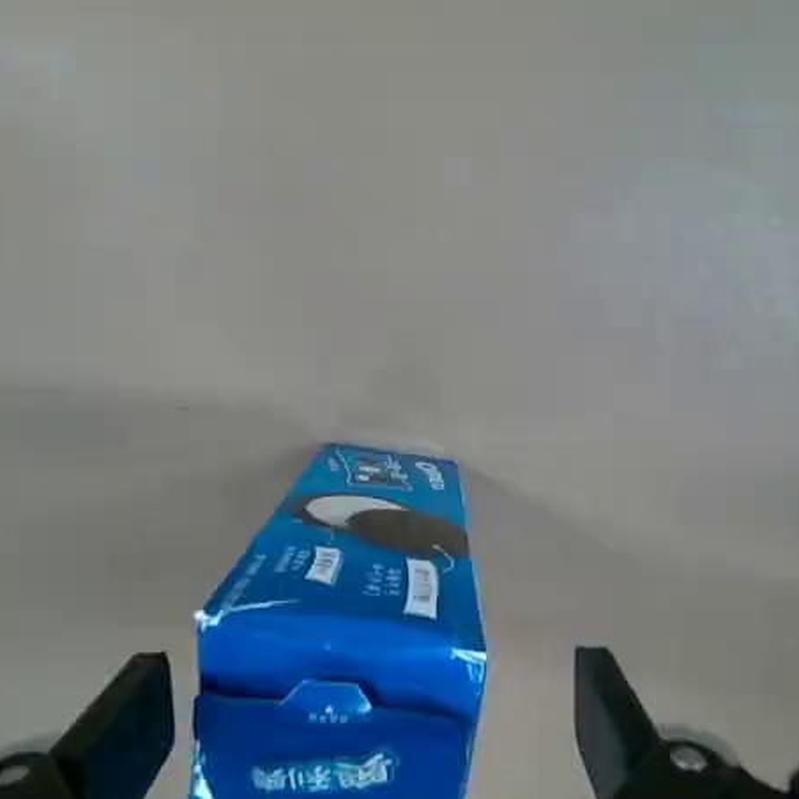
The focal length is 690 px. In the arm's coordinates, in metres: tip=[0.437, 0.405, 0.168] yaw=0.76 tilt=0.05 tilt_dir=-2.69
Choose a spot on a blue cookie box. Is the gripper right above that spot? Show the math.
Blue cookie box: at (352, 607)
Going straight down, the gripper lands at: (380, 654)
Error right in the image ≈ -0.005 m
Error up in the image ≈ 0.014 m
Image right, in the arm's axes = (cos(yaw), sin(yaw)) = (cos(0.76), sin(0.76)) = (0.725, 0.689)
Image up, in the arm's axes = (-sin(yaw), cos(yaw)) = (-0.689, 0.725)
Move = error right × image right + error up × image up = -0.005 × (0.725, 0.689) + 0.014 × (-0.689, 0.725) = (-0.013, 0.007) m
New position = tip + move = (0.437, 0.405) + (-0.013, 0.007) = (0.424, 0.412) m
Distance to move = √((-0.013)² + 0.007²) = 0.015 m
Lined up (within 0.02 m)? 0.015 < 0.02, so yes
